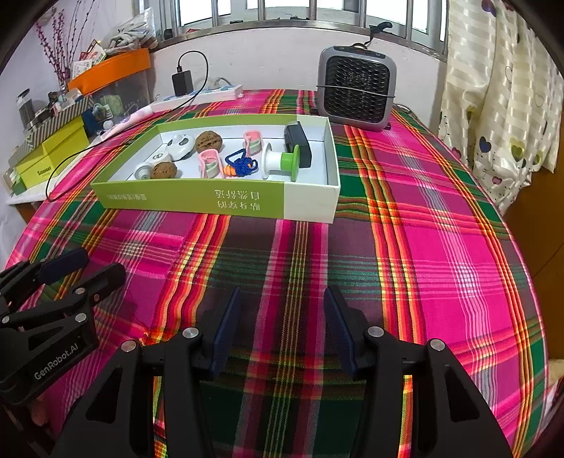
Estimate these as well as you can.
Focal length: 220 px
Based on this photo, what's the distance between the spot at pixel [346, 351] and the black adapter at pixel [305, 148]? Reply in plain English. -> Close to 17.6 centimeters.
distance from camera to the black adapter at pixel [305, 148]? Reply in plain English. -> Looks like 19.4 centimeters.
How far does the camera sit from the spot at pixel [346, 351]? Reply in plain English. -> Somewhere near 7.2 centimeters.
quick q: the spot at pixel [97, 241] under 7 centimeters from the cam? -> no
Tell me the distance between the camera and the spot at pixel [145, 295]. Reply in plain English. -> Approximately 12.4 centimeters.
What's the camera depth reading for the spot at pixel [286, 361]? Reply in plain English. -> It's 10.1 centimeters away.
Quick one: depth of the spot at pixel [300, 158]? Reply in plain English. -> Looks like 20.0 centimeters.
I wonder if the spot at pixel [227, 278] is further away from the camera than the spot at pixel [191, 222]. -> no
